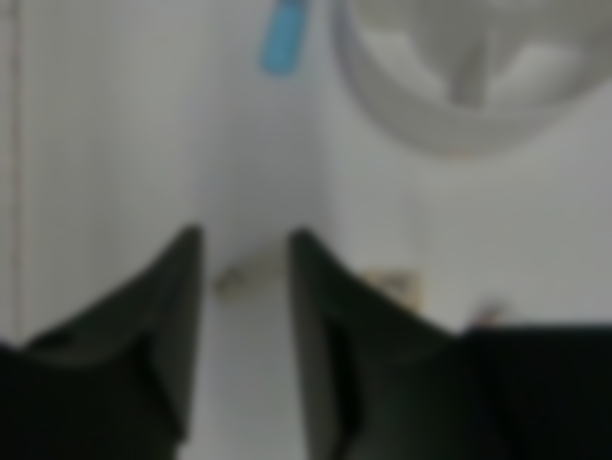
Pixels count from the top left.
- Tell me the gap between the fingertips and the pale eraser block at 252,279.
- around 0.184m
